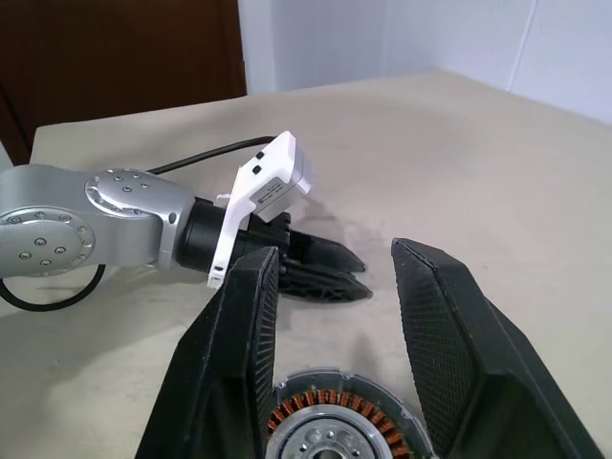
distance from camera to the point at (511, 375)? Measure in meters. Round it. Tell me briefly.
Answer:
Approximately 0.06 metres.
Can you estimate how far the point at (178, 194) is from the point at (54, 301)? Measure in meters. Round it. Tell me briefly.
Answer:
Around 0.14 metres, point to point.
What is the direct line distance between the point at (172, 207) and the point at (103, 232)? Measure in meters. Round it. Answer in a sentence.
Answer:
The distance is about 0.04 metres.
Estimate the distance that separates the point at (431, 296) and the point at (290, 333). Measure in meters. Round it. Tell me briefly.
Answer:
Around 0.21 metres, point to point.
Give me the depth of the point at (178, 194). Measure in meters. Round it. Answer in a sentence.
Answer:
It's about 0.24 metres away.
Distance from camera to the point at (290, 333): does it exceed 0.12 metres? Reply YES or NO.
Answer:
YES
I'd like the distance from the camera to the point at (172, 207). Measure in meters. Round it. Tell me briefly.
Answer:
0.23 metres or so.
